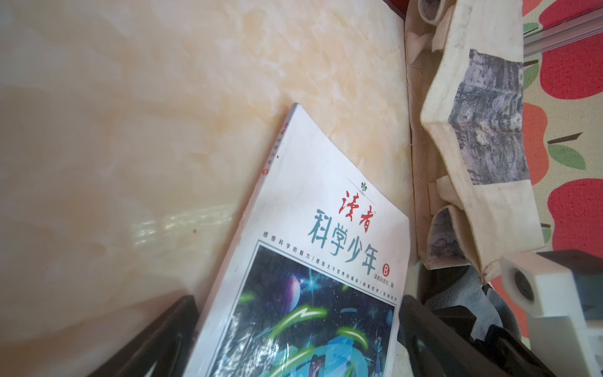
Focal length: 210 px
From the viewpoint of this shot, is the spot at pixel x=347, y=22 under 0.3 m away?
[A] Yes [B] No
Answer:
[A] Yes
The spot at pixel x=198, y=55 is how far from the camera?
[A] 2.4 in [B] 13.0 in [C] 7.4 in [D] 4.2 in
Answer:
[D] 4.2 in
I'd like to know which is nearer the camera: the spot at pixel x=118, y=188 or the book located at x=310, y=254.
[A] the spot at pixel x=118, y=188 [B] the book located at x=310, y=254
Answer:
[A] the spot at pixel x=118, y=188
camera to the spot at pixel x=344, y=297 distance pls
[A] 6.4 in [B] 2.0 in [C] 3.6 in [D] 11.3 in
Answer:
[A] 6.4 in
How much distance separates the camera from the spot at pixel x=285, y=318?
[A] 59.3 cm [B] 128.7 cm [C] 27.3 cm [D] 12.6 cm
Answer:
[D] 12.6 cm
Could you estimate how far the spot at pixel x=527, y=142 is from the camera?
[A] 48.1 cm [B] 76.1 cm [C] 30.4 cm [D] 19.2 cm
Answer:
[A] 48.1 cm
